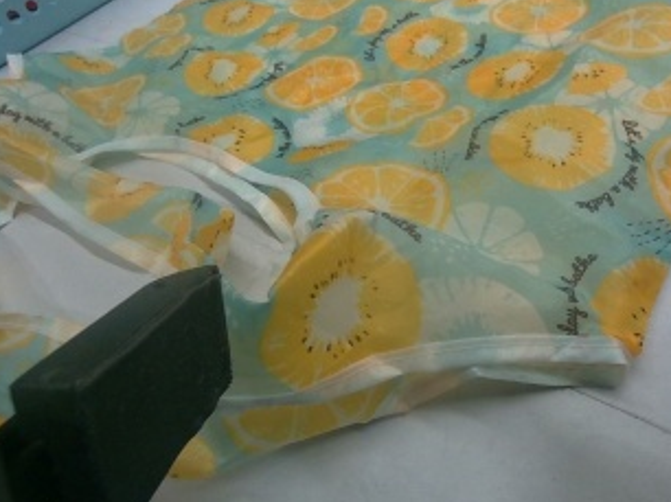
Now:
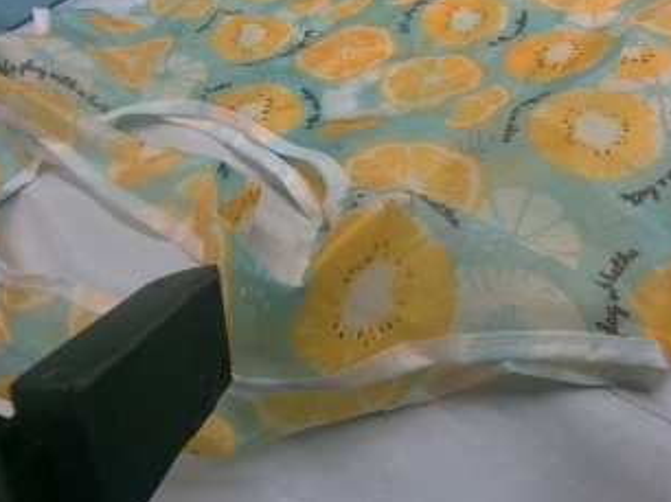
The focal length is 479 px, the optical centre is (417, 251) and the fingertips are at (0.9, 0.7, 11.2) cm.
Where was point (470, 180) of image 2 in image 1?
[435, 198]
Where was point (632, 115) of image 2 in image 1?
[585, 127]
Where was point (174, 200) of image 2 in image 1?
[151, 233]
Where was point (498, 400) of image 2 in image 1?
[470, 406]
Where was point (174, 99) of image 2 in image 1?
[148, 135]
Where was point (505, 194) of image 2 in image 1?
[469, 208]
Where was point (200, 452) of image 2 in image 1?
[180, 476]
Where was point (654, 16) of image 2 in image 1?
[603, 34]
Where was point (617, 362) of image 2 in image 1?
[579, 362]
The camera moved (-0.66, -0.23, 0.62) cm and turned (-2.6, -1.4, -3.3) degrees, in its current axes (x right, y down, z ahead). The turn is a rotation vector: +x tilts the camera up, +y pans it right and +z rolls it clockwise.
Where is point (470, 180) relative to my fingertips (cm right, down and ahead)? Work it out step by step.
Match in image 1: (435, 198)
Lens distortion: small
Corrected for the turn = (435, 198) rotated by (2.6, 1.4, 3.3) degrees = (451, 177)
Disparity in x = 451 - 470 = -19 px
Pixels from centre = 451 - 417 = 34 px
Depth = (focal length * move right - pixels from centre * move ahead) / disparity = (479 * (-0.66) - 34 * 0.62) / (-19) = (-316.14 - 21.08) / (-19) = -337.22 / (-19) = 17.7 cm
Right of the camera = (x - centre x) * depth / focal length = (470 - 417) * 17.7 / 479 = 2.0 cm
Down from the camera = (y - centre y) * depth / focal length = (180 - 251) * 17.7 / 479 = -2.6 cm
From the fingertips = (right, down, depth) - fingertips = (2.0, -2.6, 17.7) - (0.9, 0.7, 11.2) = (1.1, -3.3, 6.5) cm
Between the fingers? no
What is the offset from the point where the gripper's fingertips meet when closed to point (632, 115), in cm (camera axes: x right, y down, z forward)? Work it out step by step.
Match in image 1: (585, 127)
Lens distortion: small
Corrected for the turn = (585, 127) rotated by (2.6, 1.4, 3.3) degrees = (608, 113)
Disparity in x = 608 - 632 = -24 px
Pixels from centre = 608 - 417 = 191 px
Depth = (focal length * move right - pixels from centre * move ahead) / disparity = (479 * (-0.66) - 191 * 0.62) / (-24) = (-316.14 - 118.42) / (-24) = -434.56 / (-24) = 18.1 cm
Right of the camera = (x - centre x) * depth / focal length = (632 - 417) * 18.1 / 479 = 8.1 cm
Down from the camera = (y - centre y) * depth / focal length = (115 - 251) * 18.1 / 479 = -5.1 cm
From the fingertips = (right, down, depth) - fingertips = (8.1, -5.1, 18.1) - (0.9, 0.7, 11.2) = (7.2, -5.8, 6.9) cm
Between the fingers? no
